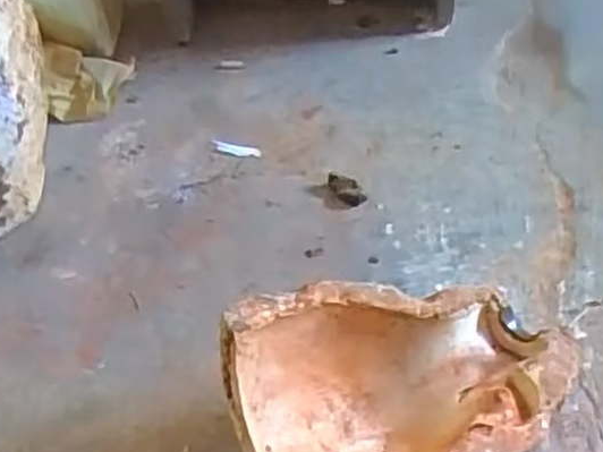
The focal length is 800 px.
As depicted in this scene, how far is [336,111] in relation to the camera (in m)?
0.886

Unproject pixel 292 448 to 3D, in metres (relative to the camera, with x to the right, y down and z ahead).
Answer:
(-0.006, 0.155, 0.558)

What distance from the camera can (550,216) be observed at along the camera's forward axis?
736mm

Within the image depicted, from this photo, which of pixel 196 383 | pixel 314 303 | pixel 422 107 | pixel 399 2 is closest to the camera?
pixel 314 303

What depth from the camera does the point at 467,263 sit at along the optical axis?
707mm

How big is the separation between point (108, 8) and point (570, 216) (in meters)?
0.636

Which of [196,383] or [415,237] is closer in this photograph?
[196,383]

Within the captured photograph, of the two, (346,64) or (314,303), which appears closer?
(314,303)

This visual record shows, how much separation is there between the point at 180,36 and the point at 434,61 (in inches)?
12.14

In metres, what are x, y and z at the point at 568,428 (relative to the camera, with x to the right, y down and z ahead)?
(0.198, 0.151, 0.578)

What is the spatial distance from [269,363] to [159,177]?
335 mm

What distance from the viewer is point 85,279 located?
0.734 metres

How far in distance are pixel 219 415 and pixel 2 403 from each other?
181 mm

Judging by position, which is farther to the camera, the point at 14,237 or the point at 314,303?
the point at 14,237

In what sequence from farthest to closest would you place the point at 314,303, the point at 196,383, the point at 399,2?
the point at 399,2 → the point at 196,383 → the point at 314,303

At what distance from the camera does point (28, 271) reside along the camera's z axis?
742mm

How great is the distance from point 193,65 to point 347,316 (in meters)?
0.503

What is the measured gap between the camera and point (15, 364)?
68.1cm

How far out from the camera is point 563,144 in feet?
2.654

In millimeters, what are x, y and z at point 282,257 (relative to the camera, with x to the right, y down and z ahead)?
(-16, 29, 725)

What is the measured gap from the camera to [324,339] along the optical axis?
0.582 metres

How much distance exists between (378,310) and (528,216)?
23.1 cm

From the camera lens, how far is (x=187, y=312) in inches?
27.31
